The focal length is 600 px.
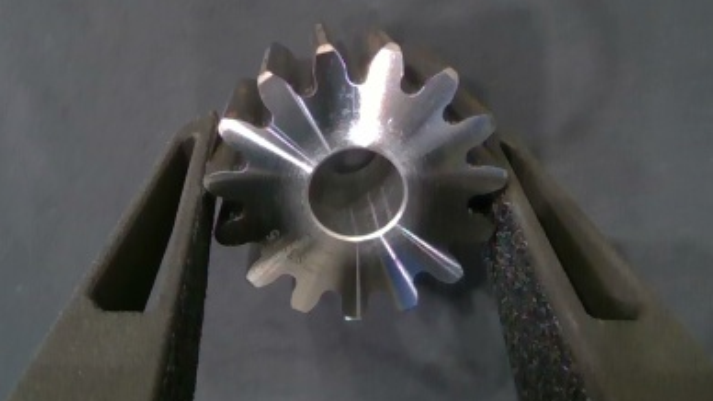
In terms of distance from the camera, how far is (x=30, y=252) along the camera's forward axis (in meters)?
0.17

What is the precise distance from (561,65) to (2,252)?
0.16m

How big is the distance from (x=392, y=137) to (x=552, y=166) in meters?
0.07

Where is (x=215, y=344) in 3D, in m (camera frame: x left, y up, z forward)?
(0.041, -0.041, 0.171)

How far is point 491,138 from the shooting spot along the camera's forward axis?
11.6 cm

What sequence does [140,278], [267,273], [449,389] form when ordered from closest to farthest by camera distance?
[140,278] → [267,273] → [449,389]

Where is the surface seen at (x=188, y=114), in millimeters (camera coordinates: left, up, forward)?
(46, 23, 157)

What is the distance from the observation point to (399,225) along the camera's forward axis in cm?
10.3

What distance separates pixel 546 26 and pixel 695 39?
0.114ft

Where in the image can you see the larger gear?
(350, 183)

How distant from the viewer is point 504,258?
10.3 cm

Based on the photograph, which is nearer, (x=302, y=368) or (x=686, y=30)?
(x=686, y=30)

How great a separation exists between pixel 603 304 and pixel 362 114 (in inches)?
1.75

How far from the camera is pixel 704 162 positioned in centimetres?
15.6

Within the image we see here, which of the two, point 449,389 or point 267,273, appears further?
point 449,389

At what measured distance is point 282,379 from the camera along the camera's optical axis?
173 mm

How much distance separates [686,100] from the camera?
153mm

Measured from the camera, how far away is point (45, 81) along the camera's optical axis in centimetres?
15.6
